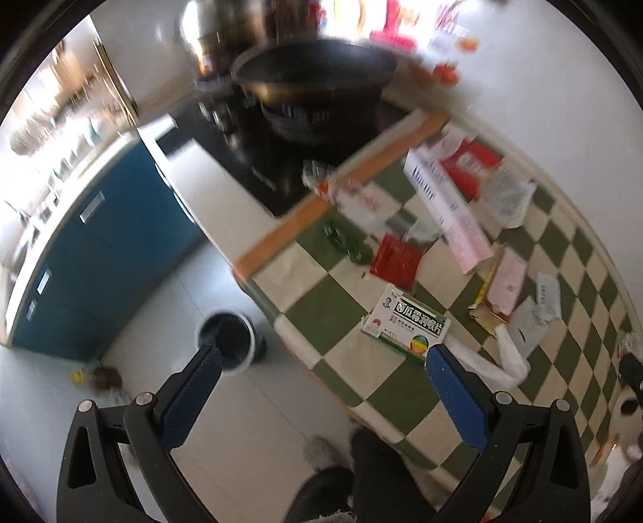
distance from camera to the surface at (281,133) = 41.4 centimeters.
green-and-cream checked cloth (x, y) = (346,321)
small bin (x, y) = (228,337)
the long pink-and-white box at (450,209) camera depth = 29.7 centimeters.
